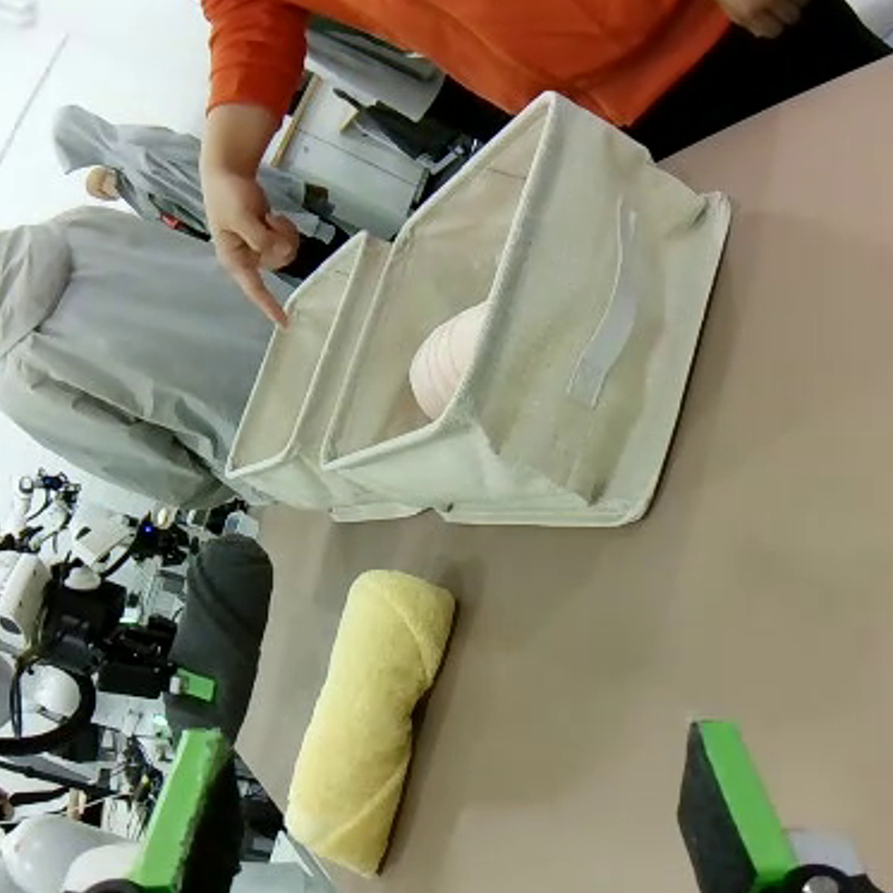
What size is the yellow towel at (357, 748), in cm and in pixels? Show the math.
Real span ≈ 21.2 cm
Opposite edges: (325, 858), (408, 575)
Span in pixels = √((408 − 325)² + (858 − 575)²) = 295 px
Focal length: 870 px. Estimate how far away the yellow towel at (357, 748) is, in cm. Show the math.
Distance = focal length × real span / span in pixels = 870 × 21.2 / 295 = 62.5 cm
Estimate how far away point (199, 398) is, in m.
1.486
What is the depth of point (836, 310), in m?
0.391
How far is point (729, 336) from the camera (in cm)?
45.9
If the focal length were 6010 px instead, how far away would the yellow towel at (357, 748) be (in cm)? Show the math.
Distance = focal length × real span / span in pixels = 6010 × 21.2 / 295 = 431.9 cm
